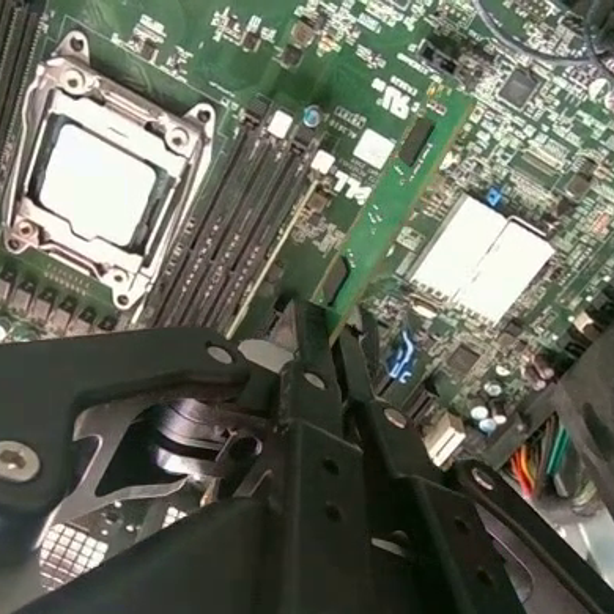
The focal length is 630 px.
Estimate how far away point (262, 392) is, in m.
0.125
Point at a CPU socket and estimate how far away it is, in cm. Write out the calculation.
Position in the image: (109, 169)
Edges: (22, 130), (187, 217)
Size in the image = sqrt((187 - 22)^2 + (217 - 130)^2) = 187 px
Actual size ≈ 7.7 cm
Depth = focal length * actual size / size in the image = 630 * 7.7 / 187 = 25.9 cm
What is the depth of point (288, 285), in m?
0.287
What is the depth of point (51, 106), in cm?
25.2
